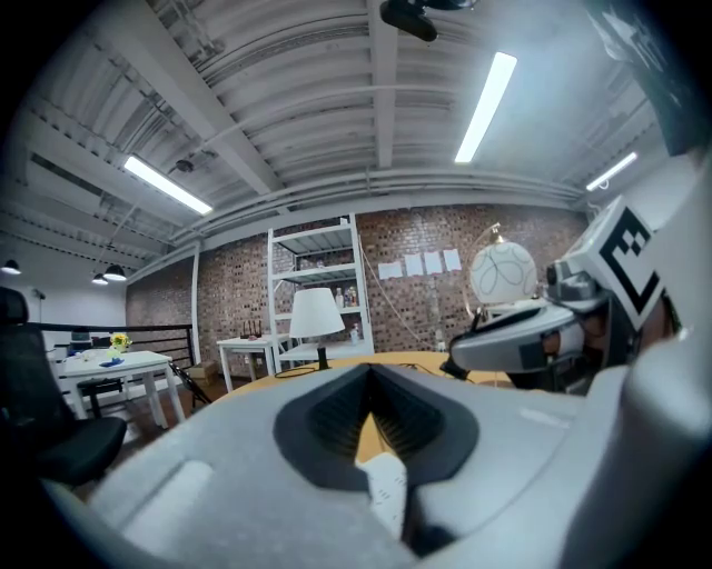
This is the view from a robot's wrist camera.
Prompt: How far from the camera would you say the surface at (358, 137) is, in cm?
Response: 142 centimeters.

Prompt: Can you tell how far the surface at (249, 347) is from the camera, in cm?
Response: 148 centimeters.

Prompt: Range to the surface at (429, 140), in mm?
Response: 1441 millimeters.

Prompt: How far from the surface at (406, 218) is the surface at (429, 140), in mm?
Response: 977 millimeters.

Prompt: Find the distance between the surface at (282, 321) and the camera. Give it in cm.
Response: 197 centimeters.

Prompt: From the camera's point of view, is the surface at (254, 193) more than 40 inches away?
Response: Yes.

